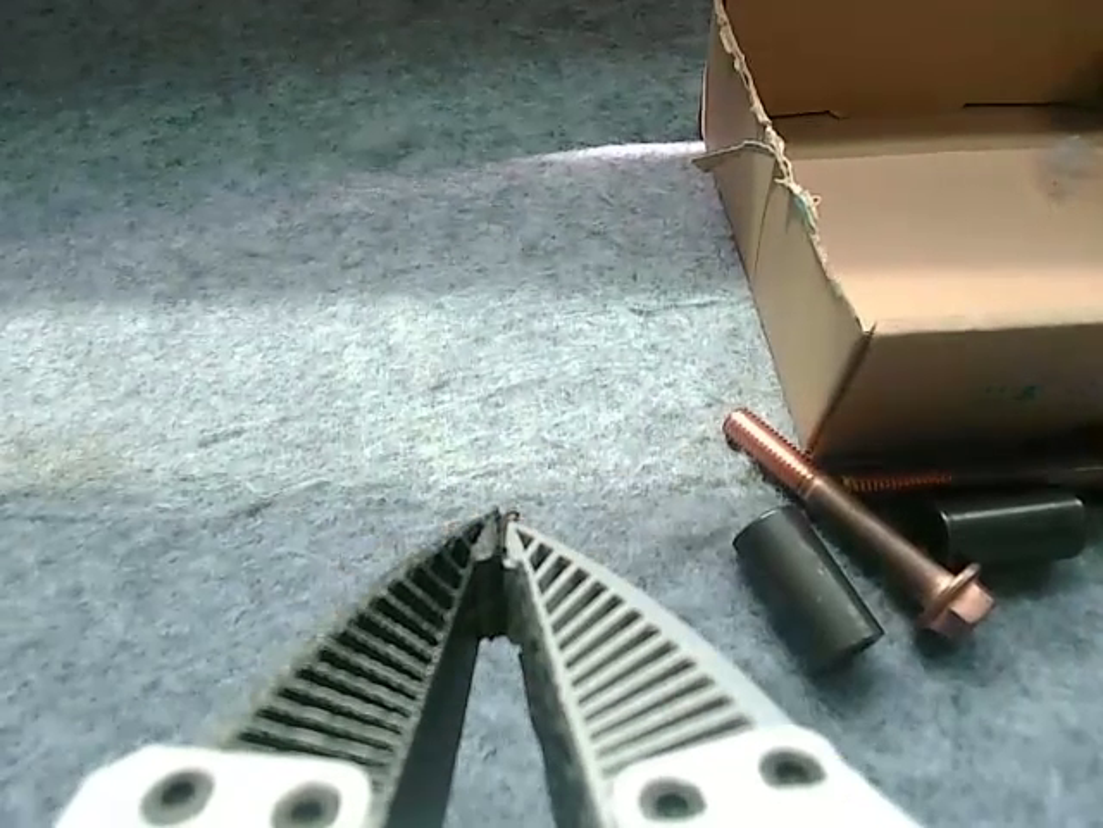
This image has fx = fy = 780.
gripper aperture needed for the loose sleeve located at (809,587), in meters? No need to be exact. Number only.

0.02

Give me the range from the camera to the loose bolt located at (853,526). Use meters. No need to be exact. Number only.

0.19

